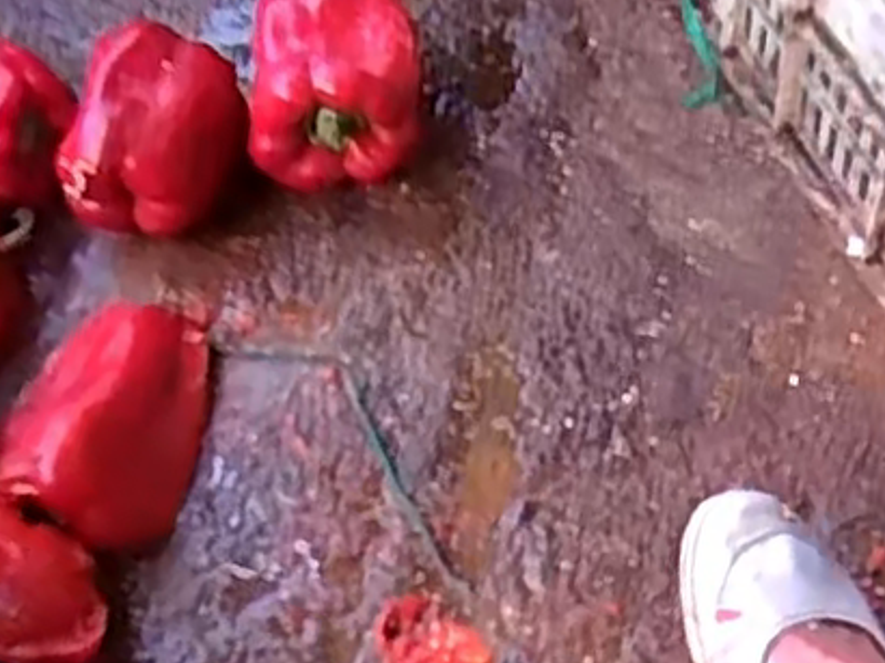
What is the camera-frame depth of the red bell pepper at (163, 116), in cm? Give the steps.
Edges: (148, 19), (148, 237)
Real span across the view ≈ 11.7 cm
Span in pixels = 237 - 19 = 218 px
Focal length ≈ 1390 px
Distance = focal length × real span / span in pixels = 1390 × 11.7 / 218 = 74.6 cm
